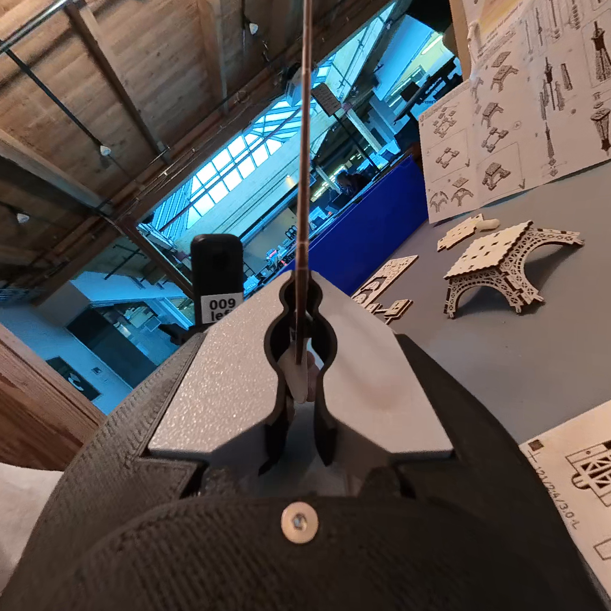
- Point (43,146) farther than point (497,62) by? Report lengths in feet.
= 9.8
- Is point (286,604) in front of point (162,131), as seen from the camera? Reply YES or NO.
= YES
- Could you estimate how far point (493,162) is from the camera? Report lengths in feet.
= 1.2
- I want the one farther from the camera, point (0,146) or point (169,147).
= point (169,147)
- Distance of point (43,146) relative to point (493,162)? Report lengths in feet.
= 14.8
